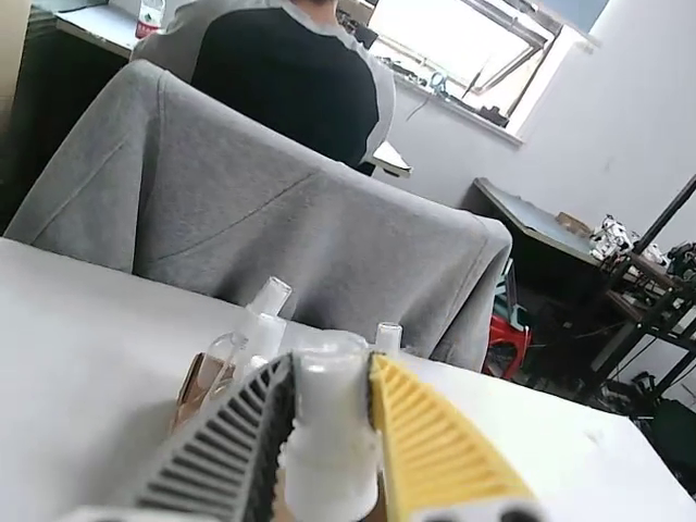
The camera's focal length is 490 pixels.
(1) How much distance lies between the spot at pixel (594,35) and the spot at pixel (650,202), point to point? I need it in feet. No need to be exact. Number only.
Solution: 3
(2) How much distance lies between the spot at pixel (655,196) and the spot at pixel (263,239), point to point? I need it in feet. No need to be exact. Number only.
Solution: 8
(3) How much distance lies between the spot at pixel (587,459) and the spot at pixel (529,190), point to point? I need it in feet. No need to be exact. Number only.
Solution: 6
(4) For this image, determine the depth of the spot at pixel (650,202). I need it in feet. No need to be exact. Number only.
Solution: 8
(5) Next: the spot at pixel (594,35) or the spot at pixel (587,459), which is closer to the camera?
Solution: spot at pixel (587,459)
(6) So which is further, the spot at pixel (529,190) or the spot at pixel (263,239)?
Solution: spot at pixel (529,190)
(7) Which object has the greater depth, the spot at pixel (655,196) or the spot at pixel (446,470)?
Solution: spot at pixel (655,196)
